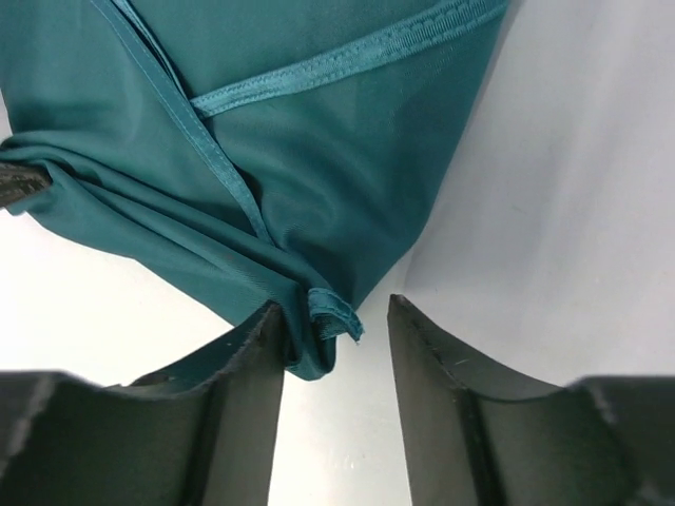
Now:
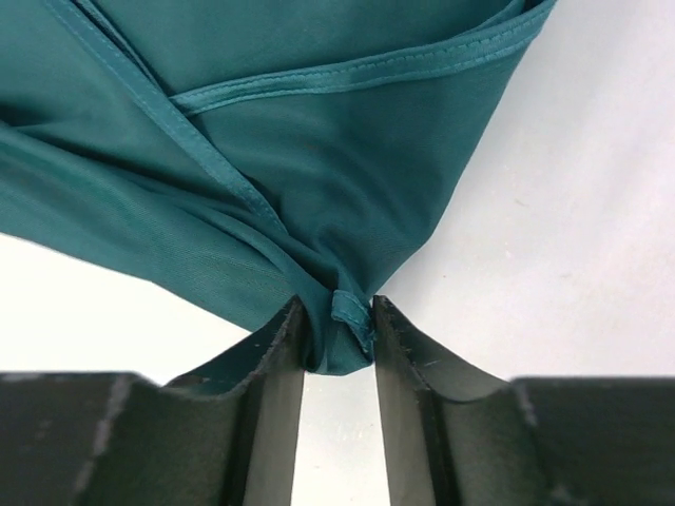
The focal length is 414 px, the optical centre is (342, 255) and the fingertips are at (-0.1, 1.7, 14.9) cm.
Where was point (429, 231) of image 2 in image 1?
[416, 234]
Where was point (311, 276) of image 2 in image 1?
[290, 278]
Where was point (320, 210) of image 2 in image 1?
[306, 210]
